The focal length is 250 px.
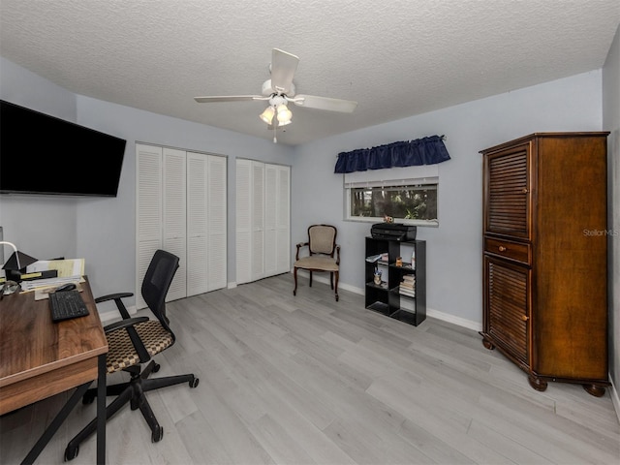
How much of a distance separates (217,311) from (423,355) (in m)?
2.38

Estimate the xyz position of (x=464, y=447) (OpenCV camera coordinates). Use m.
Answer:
(0.87, 1.21, 1.41)

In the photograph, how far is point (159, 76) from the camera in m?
2.19

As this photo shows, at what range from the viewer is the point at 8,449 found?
1.37m

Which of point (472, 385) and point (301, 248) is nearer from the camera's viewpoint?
point (472, 385)

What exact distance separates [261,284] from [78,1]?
11.7 ft

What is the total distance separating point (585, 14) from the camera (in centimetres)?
148

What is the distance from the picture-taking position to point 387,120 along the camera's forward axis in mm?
3320

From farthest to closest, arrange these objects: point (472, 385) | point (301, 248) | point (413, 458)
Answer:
point (301, 248)
point (472, 385)
point (413, 458)

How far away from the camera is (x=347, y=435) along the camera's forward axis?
148cm

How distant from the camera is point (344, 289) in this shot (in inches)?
158

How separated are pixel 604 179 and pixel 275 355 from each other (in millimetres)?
2809

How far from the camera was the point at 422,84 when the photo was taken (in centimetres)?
232

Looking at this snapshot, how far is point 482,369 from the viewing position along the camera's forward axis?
2.06 m

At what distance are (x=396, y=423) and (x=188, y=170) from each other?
3595mm

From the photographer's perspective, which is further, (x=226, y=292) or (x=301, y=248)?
(x=301, y=248)

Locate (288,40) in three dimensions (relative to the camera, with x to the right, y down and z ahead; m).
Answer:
(-0.15, -1.31, 1.70)

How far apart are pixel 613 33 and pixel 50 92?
14.7ft

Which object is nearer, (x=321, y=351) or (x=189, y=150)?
(x=321, y=351)

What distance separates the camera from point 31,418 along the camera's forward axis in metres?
1.57

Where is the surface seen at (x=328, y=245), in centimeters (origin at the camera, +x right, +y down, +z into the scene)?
(31, 22, 409)

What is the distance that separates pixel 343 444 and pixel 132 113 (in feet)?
12.5

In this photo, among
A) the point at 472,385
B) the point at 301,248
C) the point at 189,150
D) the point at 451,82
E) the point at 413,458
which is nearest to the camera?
the point at 413,458
